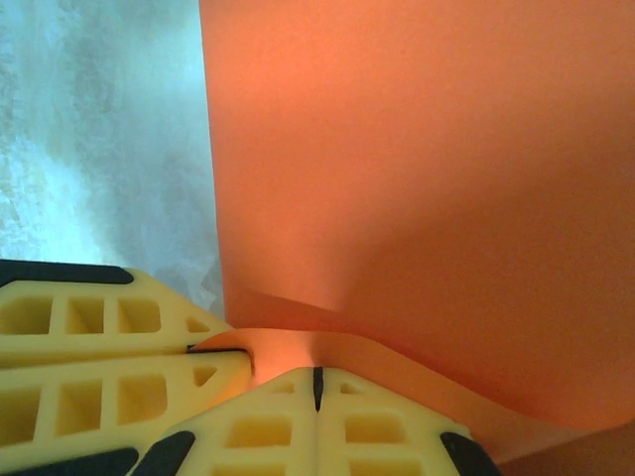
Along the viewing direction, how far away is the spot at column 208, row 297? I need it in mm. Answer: I'd say 124 mm.
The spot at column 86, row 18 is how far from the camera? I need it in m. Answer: Estimated at 0.145 m.
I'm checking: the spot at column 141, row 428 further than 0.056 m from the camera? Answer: Yes.
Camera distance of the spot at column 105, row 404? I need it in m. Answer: I'd say 0.080 m.
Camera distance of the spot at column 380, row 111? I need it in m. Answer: I'd say 0.072 m.
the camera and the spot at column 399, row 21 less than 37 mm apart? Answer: No.
